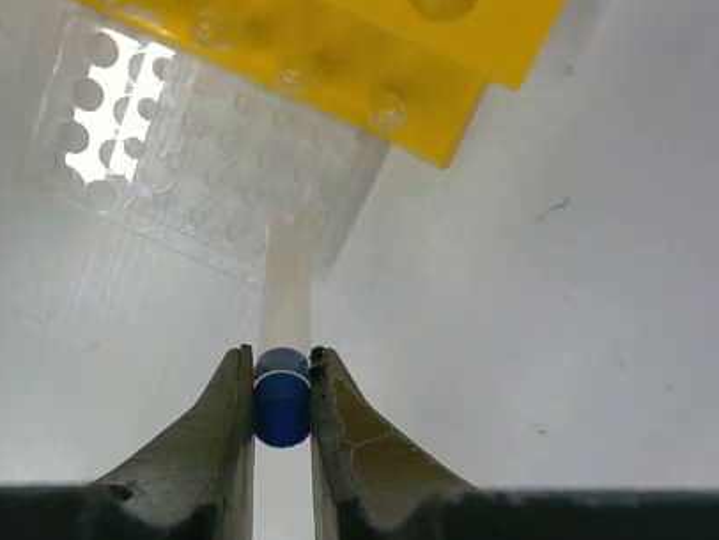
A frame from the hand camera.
Query: please estimate depth for point (324,333)
Use mm. A rough figure will do.
Result: 341
Query: Point (130,335): less than 760 mm from camera?
Result: yep
Query: Is point (440,27) located more distant from the camera compared to point (562,347)?
Result: nope
Query: Point (558,363): less than 800 mm from camera?
Result: yep
Query: Tell me the distance between the camera and point (243,176). Use mm. A rough figure will do.
Result: 318
Query: Range to point (583,294) (mm)? A rough figure will do.
Result: 334
